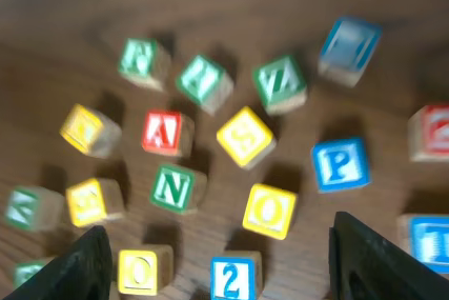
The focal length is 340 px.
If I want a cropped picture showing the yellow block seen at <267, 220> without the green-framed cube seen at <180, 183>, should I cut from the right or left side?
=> left
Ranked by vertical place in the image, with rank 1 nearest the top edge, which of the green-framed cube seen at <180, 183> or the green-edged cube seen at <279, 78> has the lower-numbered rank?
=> the green-edged cube
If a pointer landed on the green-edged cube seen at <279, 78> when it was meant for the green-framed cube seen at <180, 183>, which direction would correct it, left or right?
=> left
